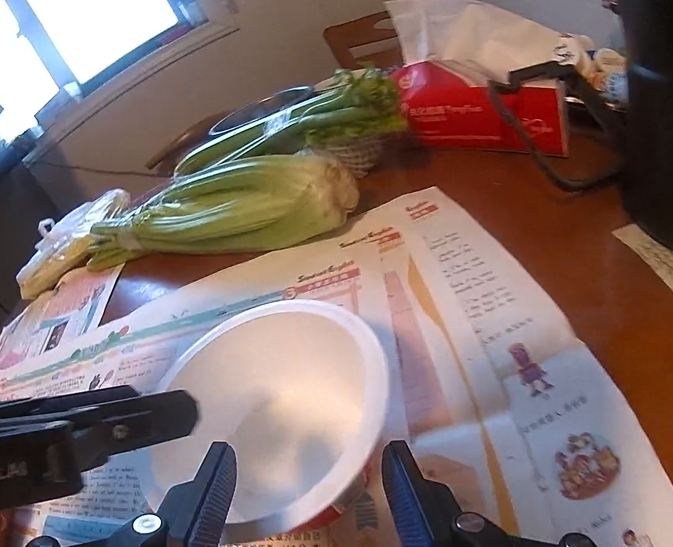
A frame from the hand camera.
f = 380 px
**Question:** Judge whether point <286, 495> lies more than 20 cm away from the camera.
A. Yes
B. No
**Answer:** B

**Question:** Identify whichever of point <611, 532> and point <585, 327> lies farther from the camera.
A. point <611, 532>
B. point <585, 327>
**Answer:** B

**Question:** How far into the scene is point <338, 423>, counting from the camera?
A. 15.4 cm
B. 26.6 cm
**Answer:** A

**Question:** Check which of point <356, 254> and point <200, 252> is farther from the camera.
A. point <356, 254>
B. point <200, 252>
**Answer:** B

